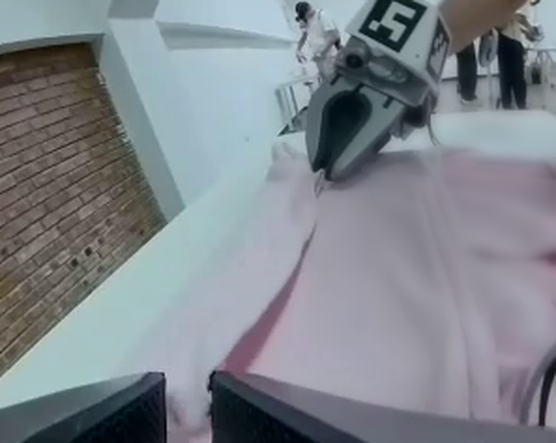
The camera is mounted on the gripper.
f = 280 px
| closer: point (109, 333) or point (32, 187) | point (109, 333) |
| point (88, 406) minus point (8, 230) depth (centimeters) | -70 |
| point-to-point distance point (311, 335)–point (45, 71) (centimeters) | 150 |
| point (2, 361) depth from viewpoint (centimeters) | 66 |
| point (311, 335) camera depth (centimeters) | 15 |
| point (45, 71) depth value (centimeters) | 92 |
